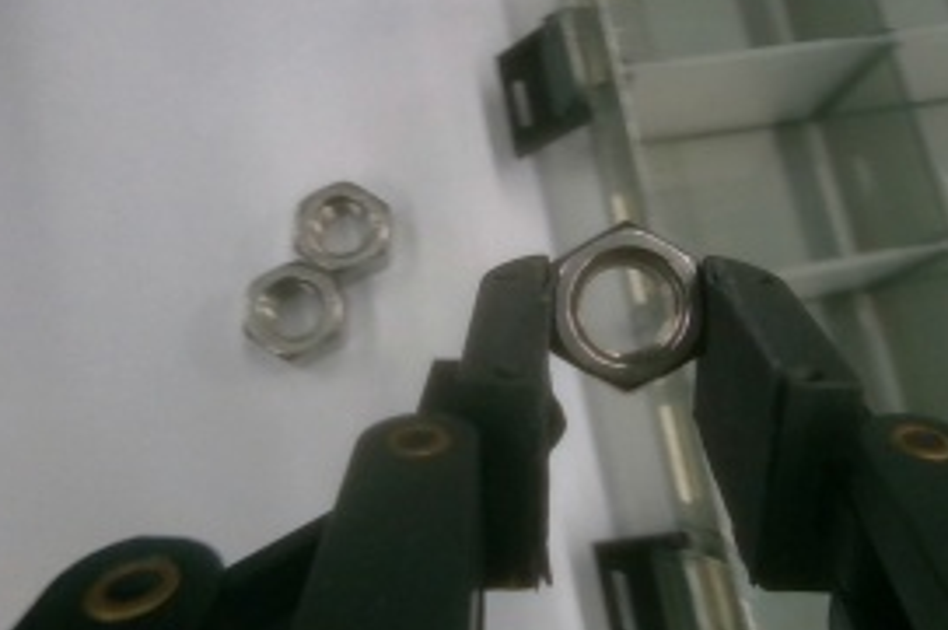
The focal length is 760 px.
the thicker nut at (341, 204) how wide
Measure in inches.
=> About 0.8in.
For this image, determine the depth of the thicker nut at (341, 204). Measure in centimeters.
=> About 18.0cm.
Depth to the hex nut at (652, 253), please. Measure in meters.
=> About 0.094m.
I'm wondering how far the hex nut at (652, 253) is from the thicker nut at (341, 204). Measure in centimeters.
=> About 10.7cm.
